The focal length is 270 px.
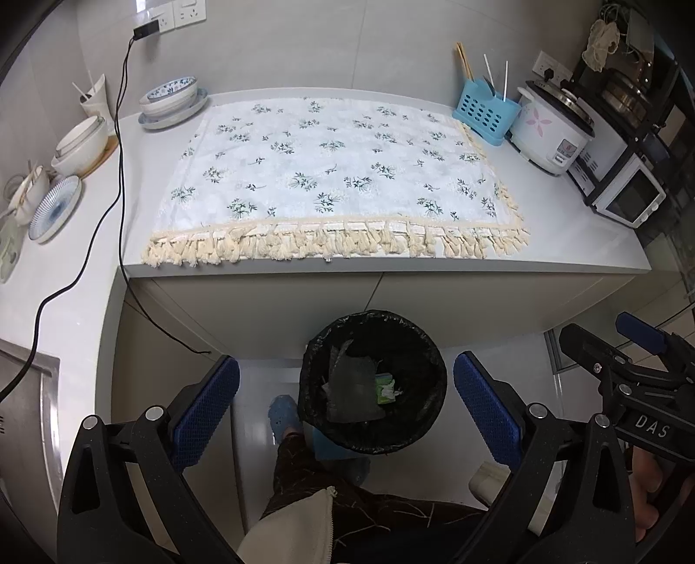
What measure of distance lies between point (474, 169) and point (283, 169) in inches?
14.10

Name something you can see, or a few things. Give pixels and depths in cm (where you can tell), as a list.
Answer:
- black cable [121, 174]
- small green-white carton [385, 388]: 65.6 cm
- black-lined round trash bin [374, 334]: 58.1 cm
- grey plastic bag [352, 386]: 62.0 cm
- blue utensil holder [484, 111]: 50.6 cm
- floral cloth [339, 174]: 39.5 cm

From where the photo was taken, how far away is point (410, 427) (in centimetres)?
46.4

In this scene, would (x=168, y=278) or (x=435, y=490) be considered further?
(x=435, y=490)

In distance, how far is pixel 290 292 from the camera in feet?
1.482

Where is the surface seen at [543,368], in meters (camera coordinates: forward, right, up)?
(1.164, 1.130, -0.472)

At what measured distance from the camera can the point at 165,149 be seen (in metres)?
0.408

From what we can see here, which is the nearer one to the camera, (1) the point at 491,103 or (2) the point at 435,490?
(1) the point at 491,103

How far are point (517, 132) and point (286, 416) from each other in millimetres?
1196

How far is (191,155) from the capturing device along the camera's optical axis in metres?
0.385

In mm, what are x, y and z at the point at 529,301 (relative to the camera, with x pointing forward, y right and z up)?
(624, 521, -46)

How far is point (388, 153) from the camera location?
17.47 inches

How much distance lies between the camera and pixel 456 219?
0.390 meters

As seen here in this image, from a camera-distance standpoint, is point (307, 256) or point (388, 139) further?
point (388, 139)

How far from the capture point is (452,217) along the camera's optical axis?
0.392 metres

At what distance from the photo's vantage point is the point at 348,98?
0.552 metres

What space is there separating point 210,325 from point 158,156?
1.312ft

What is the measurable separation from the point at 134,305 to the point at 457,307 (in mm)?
666
